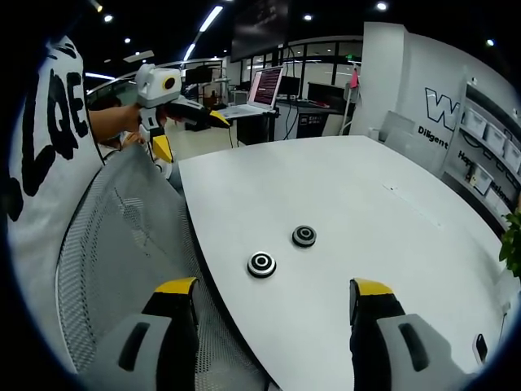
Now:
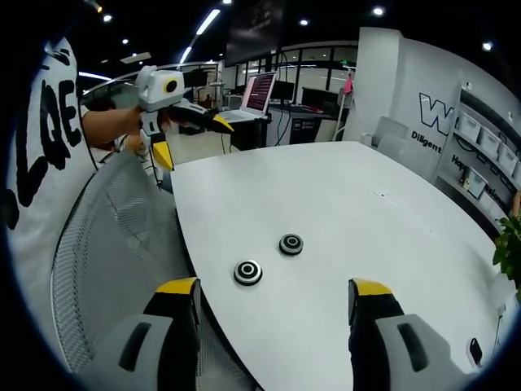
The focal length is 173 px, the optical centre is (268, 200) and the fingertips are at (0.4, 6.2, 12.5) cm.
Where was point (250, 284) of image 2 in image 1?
[263, 276]
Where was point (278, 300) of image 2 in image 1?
[291, 292]
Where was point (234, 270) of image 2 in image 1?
[248, 262]
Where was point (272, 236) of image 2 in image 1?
[284, 228]
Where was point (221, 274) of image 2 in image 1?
[233, 266]
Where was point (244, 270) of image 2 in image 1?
[258, 261]
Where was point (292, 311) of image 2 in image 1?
[306, 304]
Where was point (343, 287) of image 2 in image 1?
[346, 286]
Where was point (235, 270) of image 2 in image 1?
[249, 262]
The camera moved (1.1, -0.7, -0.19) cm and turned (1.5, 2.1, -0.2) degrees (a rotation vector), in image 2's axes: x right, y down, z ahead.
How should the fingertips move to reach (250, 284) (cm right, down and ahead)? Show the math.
Match in image 1: (263, 276)
Lens distortion: small
Without the rotation = (263, 276) rotated by (-1.5, -2.1, 0.2) degrees = (256, 282)
Parallax in x = 256 − 250 = 6 px, too small to triangulate
Depth ≈ 24.2 cm
Right of the camera ≈ -2.8 cm
Down from the camera ≈ 12.9 cm
Offset = (right, down, depth) − fingertips = (-2.8, 12.9, 24.2) − (0.4, 6.2, 12.5) = (-3.2, 6.7, 11.7) cm
Would the fingertips close on that exact spot? no
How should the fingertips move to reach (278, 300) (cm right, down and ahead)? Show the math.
Match in image 1: (291, 292)
Lens distortion: too large to triangulate
Depth ≈ 23.0 cm
Right of the camera ≈ 1.4 cm
Down from the camera ≈ 15.1 cm
Offset = (right, down, depth) − fingertips = (1.4, 15.1, 23.0) − (0.4, 6.2, 12.5) = (1.0, 8.9, 10.5) cm
Would the fingertips close on that exact spot? no
